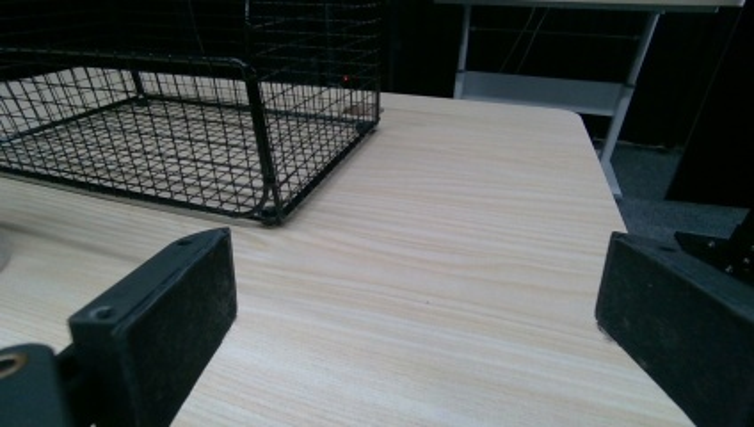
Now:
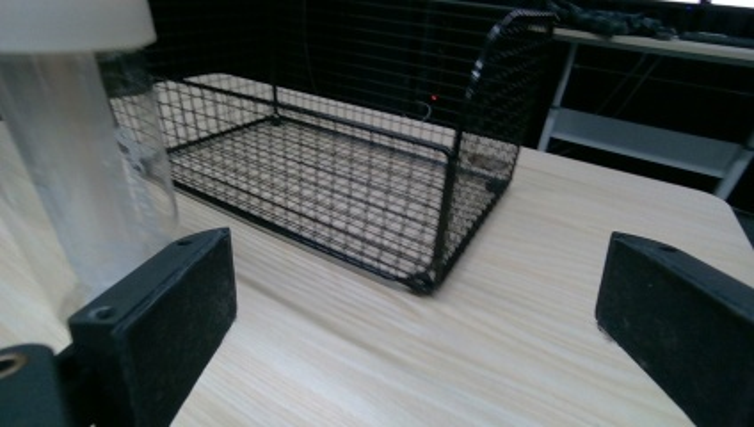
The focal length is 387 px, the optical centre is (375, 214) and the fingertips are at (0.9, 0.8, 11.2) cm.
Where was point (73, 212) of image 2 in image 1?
out of view
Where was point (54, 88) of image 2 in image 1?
out of view
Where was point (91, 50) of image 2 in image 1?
out of view
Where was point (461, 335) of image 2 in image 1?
[307, 254]
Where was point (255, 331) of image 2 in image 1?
[82, 288]
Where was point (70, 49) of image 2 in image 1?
out of view
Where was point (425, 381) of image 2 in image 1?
[263, 297]
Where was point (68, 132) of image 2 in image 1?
out of view
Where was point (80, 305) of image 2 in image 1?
out of view
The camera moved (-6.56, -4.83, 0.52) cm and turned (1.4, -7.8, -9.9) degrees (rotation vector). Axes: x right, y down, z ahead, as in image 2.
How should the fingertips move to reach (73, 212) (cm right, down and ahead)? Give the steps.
In image 1: out of view, so can't triangulate
Depth by eye ≈ 17.0 cm
Right of the camera = (x − centre x) × depth / focal length = (73 − 375) × 17.0 / 387 = -13.3 cm
Down from the camera = (y − centre y) × depth / focal length = (212 − 214) × 17.0 / 387 = -0.1 cm
From the fingertips = (right, down, depth) − fingertips = (-13.3, -0.1, 17.0) − (0.9, 0.8, 11.2) = (-14.2, -0.9, 5.8) cm
If I closed now, would that point be between the fingertips? no
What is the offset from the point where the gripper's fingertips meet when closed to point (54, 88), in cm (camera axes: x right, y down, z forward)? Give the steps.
In image 1: out of view, so can't triangulate
Depth by eye ≈ 14.5 cm
Right of the camera ≈ -12.2 cm
Down from the camera ≈ -4.8 cm
From the fingertips = (right, down, depth) − fingertips = (-12.2, -4.8, 14.5) − (0.9, 0.8, 11.2) = (-13.1, -5.6, 3.3) cm
If I closed now, would that point be between the fingertips? no
